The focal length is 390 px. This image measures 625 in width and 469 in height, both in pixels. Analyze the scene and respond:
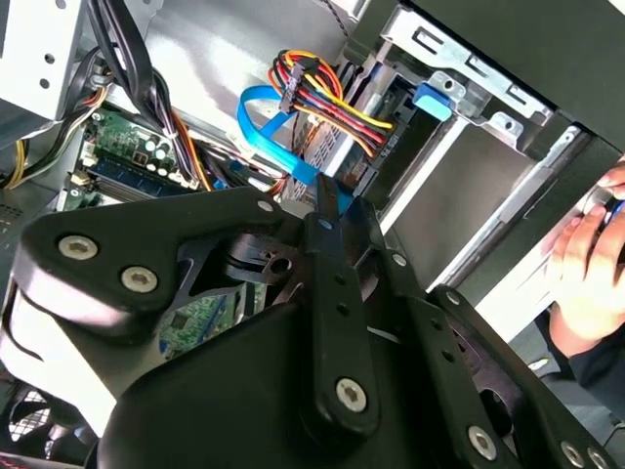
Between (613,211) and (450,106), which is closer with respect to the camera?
(450,106)

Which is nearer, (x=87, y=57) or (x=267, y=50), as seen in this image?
(x=87, y=57)

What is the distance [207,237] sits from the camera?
0.310 feet

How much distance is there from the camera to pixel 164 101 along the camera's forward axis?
23.6cm

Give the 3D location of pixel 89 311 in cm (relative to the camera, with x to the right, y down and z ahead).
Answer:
(-3.9, 1.4, 6.7)

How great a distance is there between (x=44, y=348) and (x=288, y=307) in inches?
1.93

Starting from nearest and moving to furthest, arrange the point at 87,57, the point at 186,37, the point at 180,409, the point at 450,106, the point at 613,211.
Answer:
the point at 180,409, the point at 450,106, the point at 87,57, the point at 186,37, the point at 613,211

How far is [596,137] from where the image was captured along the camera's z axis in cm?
16.2

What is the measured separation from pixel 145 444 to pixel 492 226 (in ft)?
0.59

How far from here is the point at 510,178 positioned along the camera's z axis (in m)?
0.21

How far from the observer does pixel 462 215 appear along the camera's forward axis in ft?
0.80

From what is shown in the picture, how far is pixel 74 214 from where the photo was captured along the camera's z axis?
0.255ft

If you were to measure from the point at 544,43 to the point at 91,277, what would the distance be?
0.538 ft

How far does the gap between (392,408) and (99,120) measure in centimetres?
30.7

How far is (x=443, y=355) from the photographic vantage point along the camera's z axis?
0.290 feet

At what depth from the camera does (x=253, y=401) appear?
67mm

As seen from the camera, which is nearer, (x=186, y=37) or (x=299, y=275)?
(x=299, y=275)

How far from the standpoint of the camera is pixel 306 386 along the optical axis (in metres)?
0.07

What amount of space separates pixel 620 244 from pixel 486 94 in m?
0.28

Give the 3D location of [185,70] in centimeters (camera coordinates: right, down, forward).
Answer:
(-9.8, -12.4, 29.7)

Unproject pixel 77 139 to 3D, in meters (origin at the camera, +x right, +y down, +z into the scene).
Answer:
(-0.187, -0.074, 0.306)

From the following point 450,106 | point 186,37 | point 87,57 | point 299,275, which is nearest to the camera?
point 299,275

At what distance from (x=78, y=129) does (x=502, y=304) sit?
1.527ft
